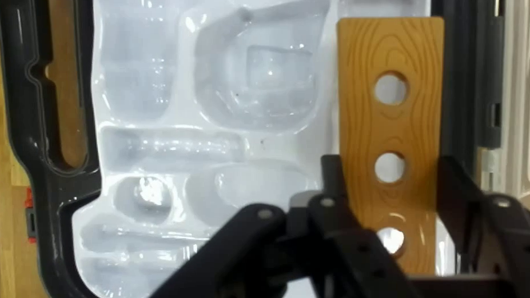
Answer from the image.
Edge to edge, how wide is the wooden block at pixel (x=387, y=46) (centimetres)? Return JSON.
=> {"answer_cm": 3.8}
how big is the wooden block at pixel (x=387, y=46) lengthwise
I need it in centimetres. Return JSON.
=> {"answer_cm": 8.1}
